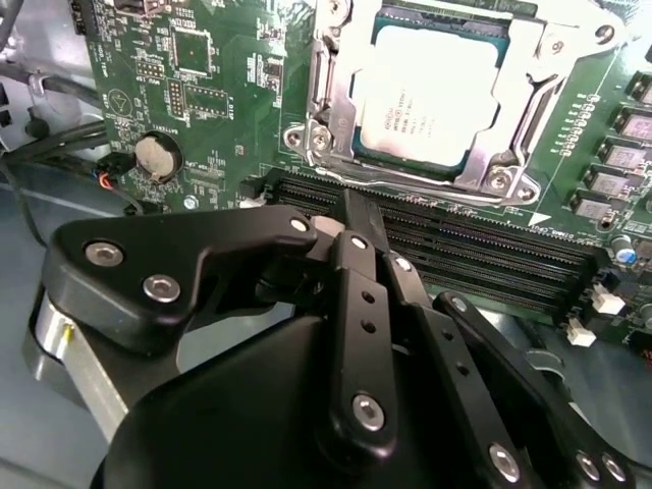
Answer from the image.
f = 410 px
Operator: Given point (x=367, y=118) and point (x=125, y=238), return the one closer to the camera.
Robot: point (x=125, y=238)
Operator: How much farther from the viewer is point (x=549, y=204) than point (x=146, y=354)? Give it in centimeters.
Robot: about 8.3 cm
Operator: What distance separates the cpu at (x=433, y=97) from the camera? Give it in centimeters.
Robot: about 13.7 cm
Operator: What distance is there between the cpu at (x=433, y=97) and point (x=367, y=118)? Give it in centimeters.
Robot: about 2.4 cm
